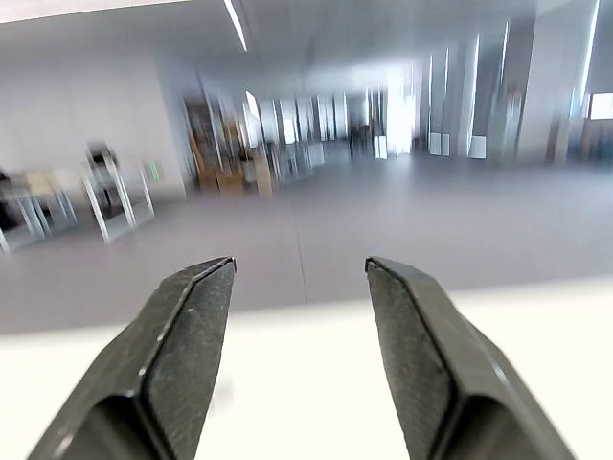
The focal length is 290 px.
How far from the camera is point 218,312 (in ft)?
0.281

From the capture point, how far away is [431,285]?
0.240ft

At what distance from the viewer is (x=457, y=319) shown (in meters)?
0.062

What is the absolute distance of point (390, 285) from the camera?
7.8 cm

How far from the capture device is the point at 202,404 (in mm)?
73

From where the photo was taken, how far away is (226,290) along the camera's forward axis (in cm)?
9.8

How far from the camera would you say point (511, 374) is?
56 mm

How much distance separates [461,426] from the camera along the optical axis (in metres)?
0.055

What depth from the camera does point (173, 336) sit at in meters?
0.061
